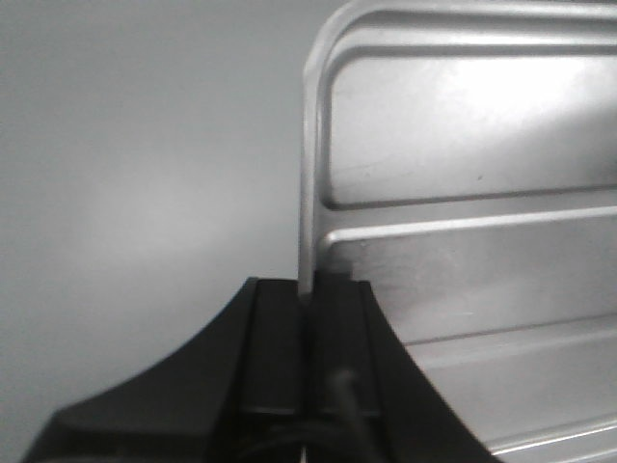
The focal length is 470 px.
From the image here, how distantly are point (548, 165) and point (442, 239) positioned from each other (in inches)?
1.49

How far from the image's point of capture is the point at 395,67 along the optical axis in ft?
0.402

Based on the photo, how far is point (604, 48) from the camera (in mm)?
139

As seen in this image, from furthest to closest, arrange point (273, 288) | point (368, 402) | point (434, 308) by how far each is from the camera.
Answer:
point (434, 308) → point (273, 288) → point (368, 402)

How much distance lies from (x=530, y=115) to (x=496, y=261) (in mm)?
43

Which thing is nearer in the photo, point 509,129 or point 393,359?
point 393,359

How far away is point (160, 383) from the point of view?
0.072m

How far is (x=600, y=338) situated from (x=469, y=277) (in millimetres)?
63

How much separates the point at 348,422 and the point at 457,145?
83 millimetres

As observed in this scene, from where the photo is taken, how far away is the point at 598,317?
6.44 inches

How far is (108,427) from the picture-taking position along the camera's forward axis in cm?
5.8

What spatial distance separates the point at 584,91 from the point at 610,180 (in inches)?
1.20

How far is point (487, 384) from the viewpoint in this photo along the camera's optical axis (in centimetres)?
16.0

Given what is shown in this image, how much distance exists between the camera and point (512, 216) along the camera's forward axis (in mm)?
136

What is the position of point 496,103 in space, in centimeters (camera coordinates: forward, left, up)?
(12.9, -5.4, 2.9)

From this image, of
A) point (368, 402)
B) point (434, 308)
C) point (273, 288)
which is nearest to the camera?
point (368, 402)

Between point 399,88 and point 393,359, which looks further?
point 399,88

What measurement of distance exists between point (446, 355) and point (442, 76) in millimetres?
88

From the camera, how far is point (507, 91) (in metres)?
0.130

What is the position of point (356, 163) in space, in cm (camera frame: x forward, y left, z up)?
(12.8, -1.6, 1.2)

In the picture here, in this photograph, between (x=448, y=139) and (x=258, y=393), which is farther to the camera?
(x=448, y=139)

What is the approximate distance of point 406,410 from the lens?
0.235ft

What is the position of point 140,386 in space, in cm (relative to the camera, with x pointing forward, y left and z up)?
(7.2, 2.3, -2.6)
